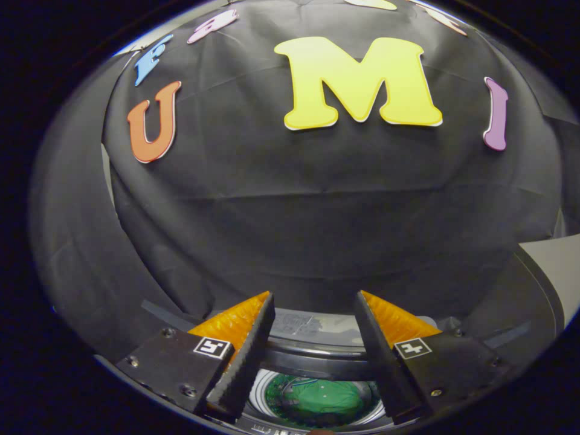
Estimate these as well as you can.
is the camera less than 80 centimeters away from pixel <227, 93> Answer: Yep
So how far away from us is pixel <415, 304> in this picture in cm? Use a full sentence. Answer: Judging by eye, pixel <415, 304> is 56.6 centimeters from the camera.
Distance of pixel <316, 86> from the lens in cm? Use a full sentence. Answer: The depth at pixel <316, 86> is 33.5 centimeters.
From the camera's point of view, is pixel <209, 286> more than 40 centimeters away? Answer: Yep
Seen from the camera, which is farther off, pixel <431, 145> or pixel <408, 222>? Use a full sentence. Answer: Checking pixel <431, 145> against pixel <408, 222>, the farther from the camera turns out to be pixel <408, 222>.
